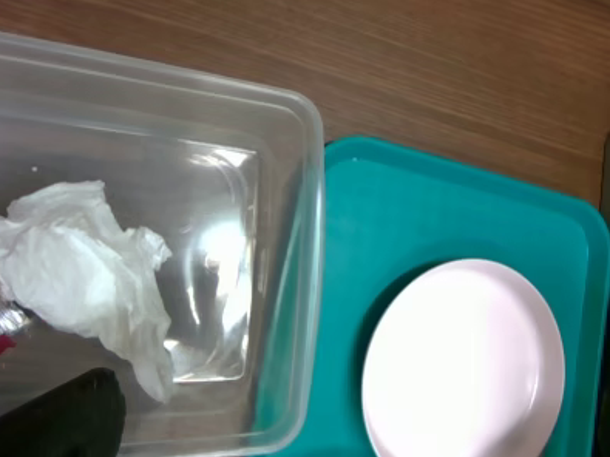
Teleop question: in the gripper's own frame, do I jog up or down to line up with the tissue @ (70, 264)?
down
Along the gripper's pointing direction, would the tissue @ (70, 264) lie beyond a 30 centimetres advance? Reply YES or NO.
NO
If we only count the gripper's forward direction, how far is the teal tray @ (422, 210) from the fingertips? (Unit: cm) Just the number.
29.7
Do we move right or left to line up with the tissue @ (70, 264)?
left
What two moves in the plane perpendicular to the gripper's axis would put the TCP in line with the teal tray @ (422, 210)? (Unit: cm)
4.6 to the right and 10.0 down
